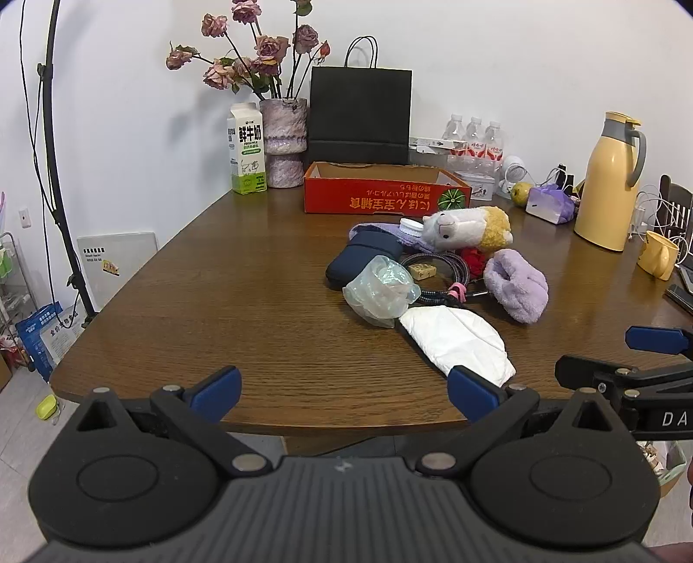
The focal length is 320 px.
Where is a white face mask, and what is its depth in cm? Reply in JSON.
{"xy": [459, 342], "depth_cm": 27.1}
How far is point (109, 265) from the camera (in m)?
1.03
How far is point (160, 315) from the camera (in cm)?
31.3
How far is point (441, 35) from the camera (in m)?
0.68
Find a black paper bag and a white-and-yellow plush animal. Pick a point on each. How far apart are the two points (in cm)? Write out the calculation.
Black paper bag: pixel (360, 114), depth ~ 72.2 cm
White-and-yellow plush animal: pixel (467, 228), depth ~ 36.7 cm
Difference in the image plane ~ 37.5 cm
Depth difference = 72.2 - 36.7 = 35.5 cm
Straight-line distance = sqrt(difference in the image plane**2 + depth difference**2) = sqrt(37.5**2 + 35.5**2) = 51.6 cm
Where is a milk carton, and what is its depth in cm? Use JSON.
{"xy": [246, 150], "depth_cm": 71.5}
